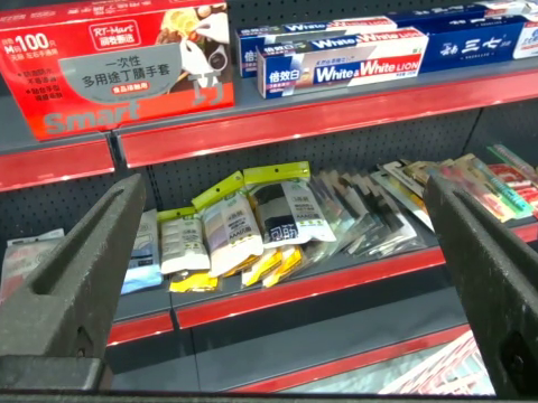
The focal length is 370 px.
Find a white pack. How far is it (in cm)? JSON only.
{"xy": [29, 250], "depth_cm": 79.8}
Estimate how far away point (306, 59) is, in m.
0.458
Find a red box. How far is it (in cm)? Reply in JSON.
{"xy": [112, 63], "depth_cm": 39.3}
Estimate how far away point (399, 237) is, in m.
0.787
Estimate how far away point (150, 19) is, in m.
0.376
